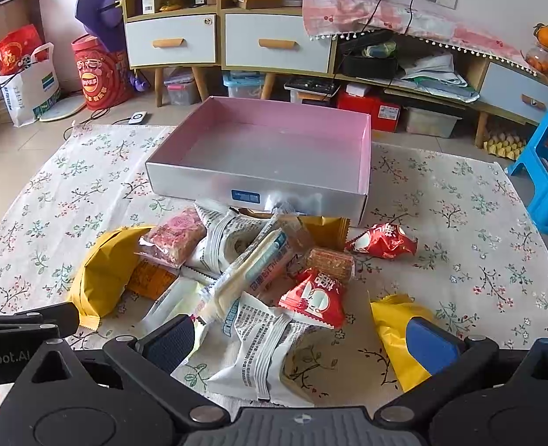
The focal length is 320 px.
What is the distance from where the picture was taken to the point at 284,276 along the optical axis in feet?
0.89

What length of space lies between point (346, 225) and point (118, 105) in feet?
4.43

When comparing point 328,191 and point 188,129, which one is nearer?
point 328,191

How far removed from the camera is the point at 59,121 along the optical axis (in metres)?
1.24

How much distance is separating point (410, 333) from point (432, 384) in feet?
0.20

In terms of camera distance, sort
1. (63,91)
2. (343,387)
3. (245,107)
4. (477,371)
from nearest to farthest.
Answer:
(477,371), (343,387), (245,107), (63,91)

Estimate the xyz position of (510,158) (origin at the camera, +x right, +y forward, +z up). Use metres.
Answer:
(0.971, 1.071, 0.287)

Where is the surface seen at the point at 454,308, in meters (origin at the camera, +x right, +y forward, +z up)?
(0.173, 0.273, -0.082)

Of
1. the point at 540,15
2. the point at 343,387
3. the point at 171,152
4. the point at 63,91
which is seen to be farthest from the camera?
the point at 63,91

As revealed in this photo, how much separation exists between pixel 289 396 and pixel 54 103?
1822 millimetres

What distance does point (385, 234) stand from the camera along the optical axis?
294 millimetres

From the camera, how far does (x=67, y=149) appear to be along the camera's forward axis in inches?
18.43

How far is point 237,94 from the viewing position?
1174 millimetres

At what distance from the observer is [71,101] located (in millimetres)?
1362

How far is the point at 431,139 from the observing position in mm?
1121

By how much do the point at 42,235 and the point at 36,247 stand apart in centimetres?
2.1

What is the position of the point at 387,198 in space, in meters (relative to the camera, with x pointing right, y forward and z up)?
(0.140, 0.384, 0.031)

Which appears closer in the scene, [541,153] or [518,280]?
[518,280]

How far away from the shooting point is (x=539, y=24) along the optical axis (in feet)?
2.67

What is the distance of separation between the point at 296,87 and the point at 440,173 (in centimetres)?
79.1

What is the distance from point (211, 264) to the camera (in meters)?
0.27

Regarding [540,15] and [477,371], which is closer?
[477,371]

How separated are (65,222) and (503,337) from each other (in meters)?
0.51
